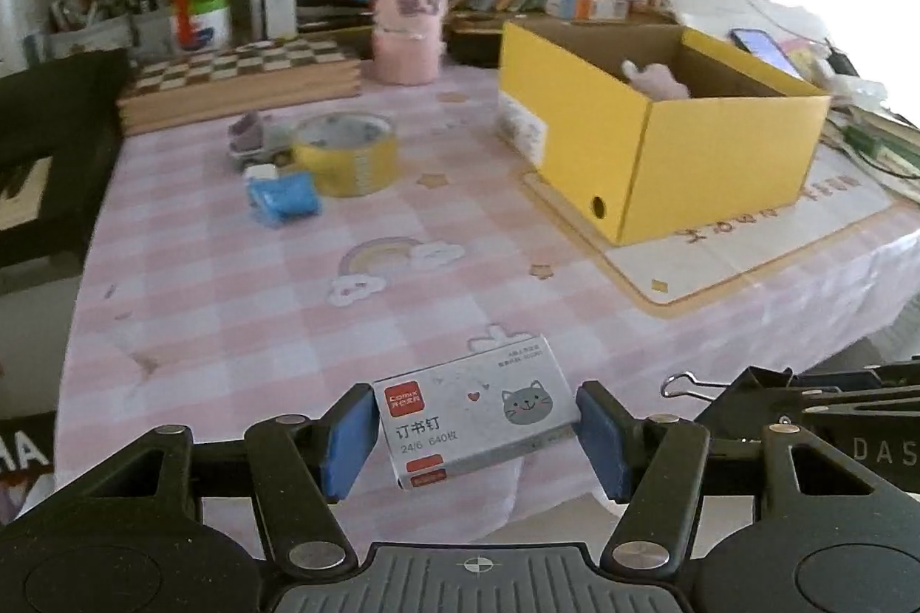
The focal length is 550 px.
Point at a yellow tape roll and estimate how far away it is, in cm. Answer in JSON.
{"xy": [346, 154], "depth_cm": 41.8}
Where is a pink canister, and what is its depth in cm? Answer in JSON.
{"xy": [409, 18], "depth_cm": 60.3}
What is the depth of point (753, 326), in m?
0.376
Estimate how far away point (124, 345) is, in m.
0.291
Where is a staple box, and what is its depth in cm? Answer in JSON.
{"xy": [476, 420], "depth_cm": 13.9}
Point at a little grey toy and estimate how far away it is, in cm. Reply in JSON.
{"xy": [250, 136], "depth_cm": 44.8}
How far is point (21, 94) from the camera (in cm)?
50.0
